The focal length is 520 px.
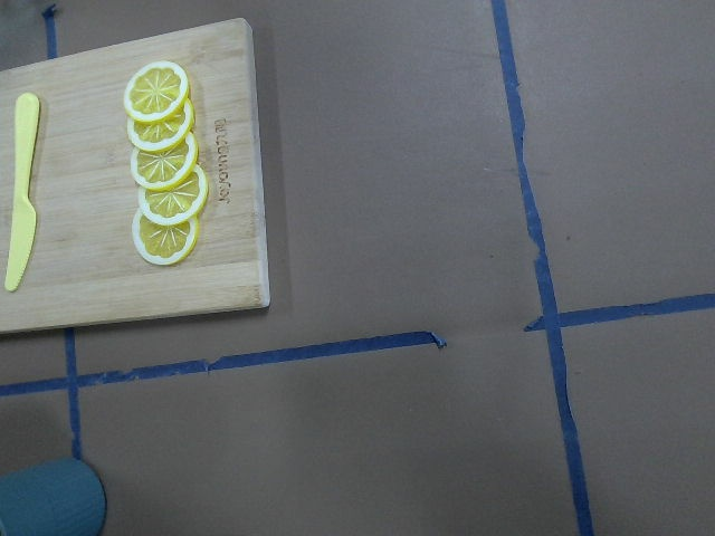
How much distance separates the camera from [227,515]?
406 millimetres

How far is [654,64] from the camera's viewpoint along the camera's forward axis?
37.4 cm

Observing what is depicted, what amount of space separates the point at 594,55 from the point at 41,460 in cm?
55.7

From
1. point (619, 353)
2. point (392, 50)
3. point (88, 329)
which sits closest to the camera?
point (619, 353)

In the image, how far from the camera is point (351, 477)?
0.389 m

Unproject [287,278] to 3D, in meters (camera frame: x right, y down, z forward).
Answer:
(-0.057, 0.010, 0.414)

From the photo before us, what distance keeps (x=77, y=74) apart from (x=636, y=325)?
1.642ft

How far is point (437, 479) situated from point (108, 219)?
13.24 inches

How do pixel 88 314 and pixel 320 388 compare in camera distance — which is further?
pixel 88 314

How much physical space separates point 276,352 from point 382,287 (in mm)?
99

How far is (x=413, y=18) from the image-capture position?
1.361 feet

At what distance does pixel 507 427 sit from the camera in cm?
37.0

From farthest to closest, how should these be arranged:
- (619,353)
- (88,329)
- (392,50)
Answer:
1. (88,329)
2. (392,50)
3. (619,353)

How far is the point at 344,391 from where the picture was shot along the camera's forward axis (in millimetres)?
396

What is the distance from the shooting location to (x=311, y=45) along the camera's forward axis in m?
0.430

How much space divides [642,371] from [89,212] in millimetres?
449

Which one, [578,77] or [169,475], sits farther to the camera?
[169,475]

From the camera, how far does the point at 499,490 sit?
367 mm

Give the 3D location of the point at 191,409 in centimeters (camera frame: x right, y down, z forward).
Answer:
(-13.6, 11.6, 42.0)

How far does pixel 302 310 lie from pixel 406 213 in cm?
11.2

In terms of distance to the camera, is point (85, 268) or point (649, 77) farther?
point (85, 268)

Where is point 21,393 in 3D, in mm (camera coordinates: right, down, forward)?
(-297, 112, 454)

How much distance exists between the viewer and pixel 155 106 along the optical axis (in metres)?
0.426
